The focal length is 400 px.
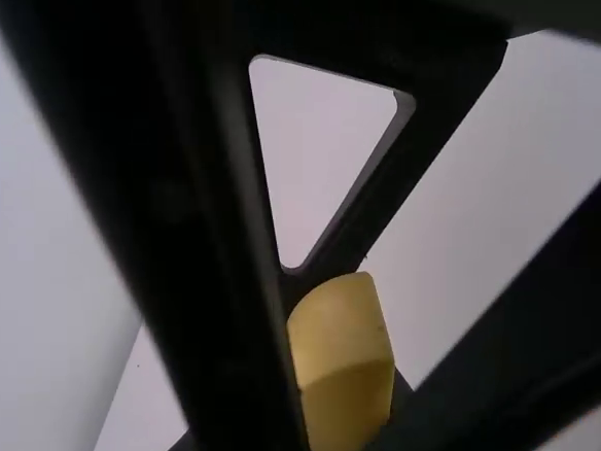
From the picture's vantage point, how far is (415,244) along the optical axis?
10.64 inches

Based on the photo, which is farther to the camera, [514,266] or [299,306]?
[514,266]

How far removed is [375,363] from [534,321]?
0.033 meters

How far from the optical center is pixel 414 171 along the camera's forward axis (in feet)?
0.293

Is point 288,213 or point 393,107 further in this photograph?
point 288,213

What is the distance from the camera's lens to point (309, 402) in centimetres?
6.8

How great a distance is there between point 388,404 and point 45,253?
0.393 metres

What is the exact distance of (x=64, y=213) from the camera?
0.372m

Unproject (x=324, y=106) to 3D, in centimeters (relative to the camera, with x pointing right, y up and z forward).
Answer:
(2.2, 10.5, 35.8)

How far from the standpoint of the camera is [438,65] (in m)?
0.084

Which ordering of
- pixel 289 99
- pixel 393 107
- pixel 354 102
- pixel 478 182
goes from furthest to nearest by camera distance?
pixel 289 99 > pixel 354 102 > pixel 393 107 > pixel 478 182

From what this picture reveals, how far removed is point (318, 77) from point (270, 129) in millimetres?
66

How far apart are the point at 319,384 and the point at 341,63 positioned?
0.204 ft

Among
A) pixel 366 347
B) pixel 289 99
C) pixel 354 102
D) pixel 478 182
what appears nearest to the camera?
pixel 366 347

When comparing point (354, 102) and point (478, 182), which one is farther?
point (354, 102)

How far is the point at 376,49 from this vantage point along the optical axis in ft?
0.266

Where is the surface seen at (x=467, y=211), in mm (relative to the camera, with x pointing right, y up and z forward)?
(107, 9, 256)

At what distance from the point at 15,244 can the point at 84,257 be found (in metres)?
0.060

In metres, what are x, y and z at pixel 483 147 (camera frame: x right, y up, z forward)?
(0.120, 0.051, 0.262)

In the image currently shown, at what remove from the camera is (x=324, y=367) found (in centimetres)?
6.8

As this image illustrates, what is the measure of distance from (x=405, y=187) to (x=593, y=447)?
190 millimetres

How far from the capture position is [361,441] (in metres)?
0.061

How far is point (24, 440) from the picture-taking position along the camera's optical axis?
39.0 cm
